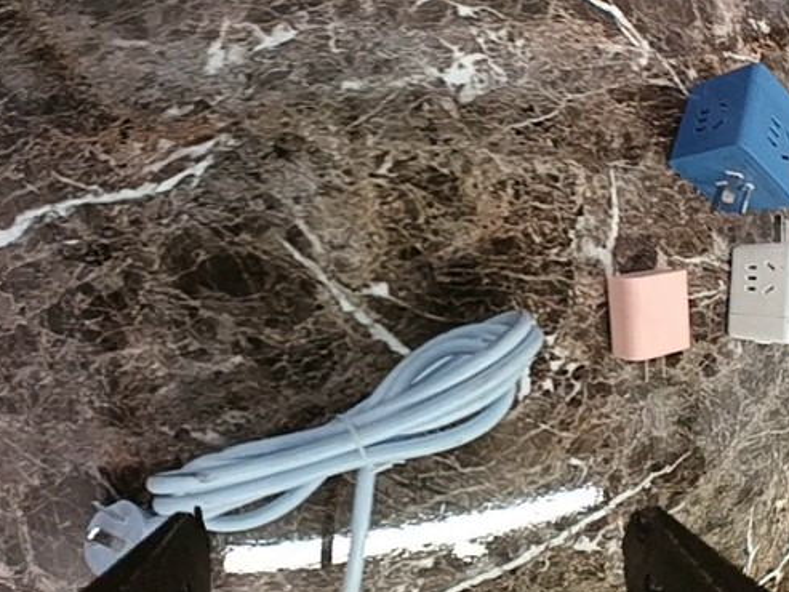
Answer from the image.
A box must be placed so both the white cube-shaped socket adapter at pixel 784,285 and the cube at pixel 650,314 are to its left in the image. Which one should it sit just beside, the cube at pixel 650,314 or the white cube-shaped socket adapter at pixel 784,285?
The white cube-shaped socket adapter.
When the cube at pixel 650,314 is pulled away from the white cube-shaped socket adapter at pixel 784,285, which side of the cube at pixel 650,314 goes first, left or right?
Left.
